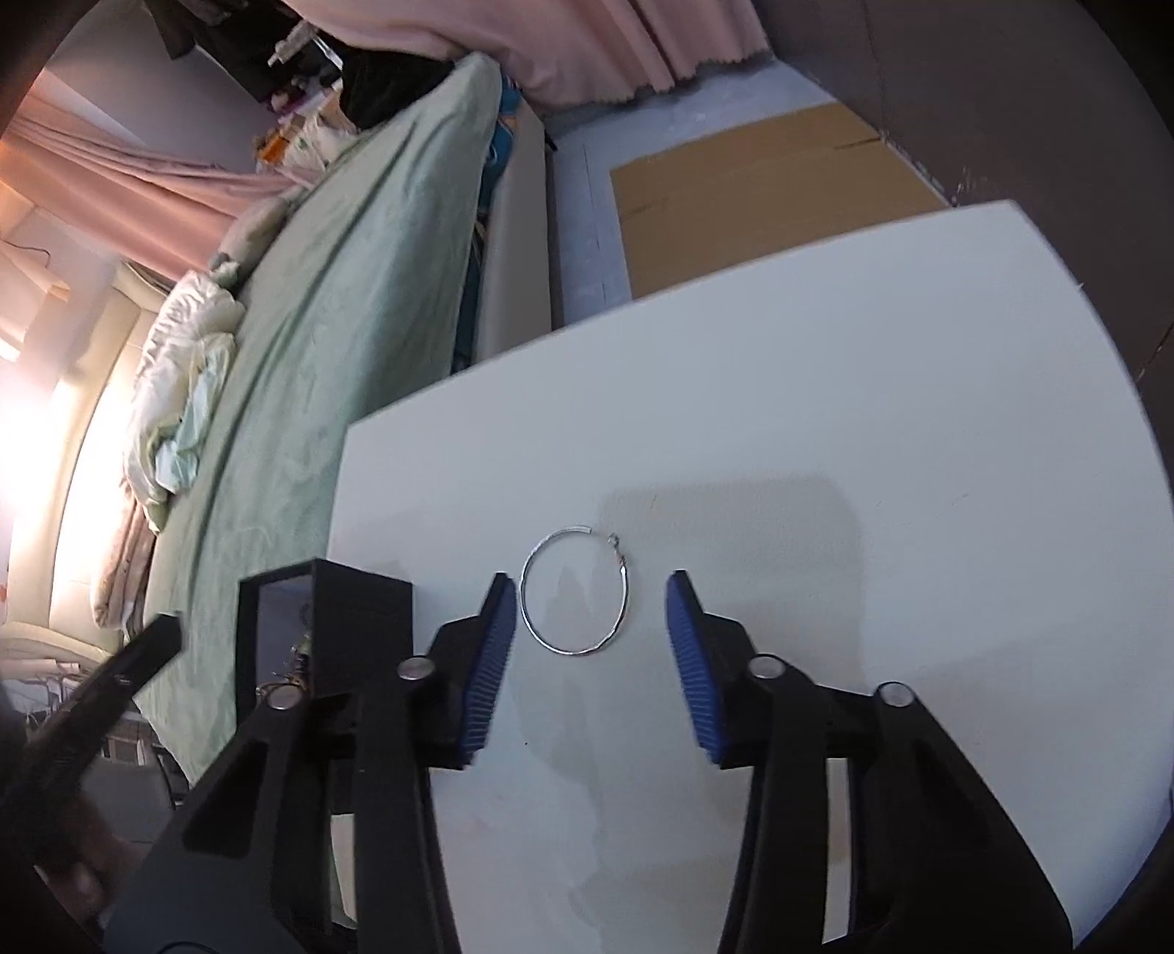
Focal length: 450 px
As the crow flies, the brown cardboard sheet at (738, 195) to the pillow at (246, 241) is 1584mm.
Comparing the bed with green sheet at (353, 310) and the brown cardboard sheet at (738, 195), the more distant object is the brown cardboard sheet.
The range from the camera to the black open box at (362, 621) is 182mm.
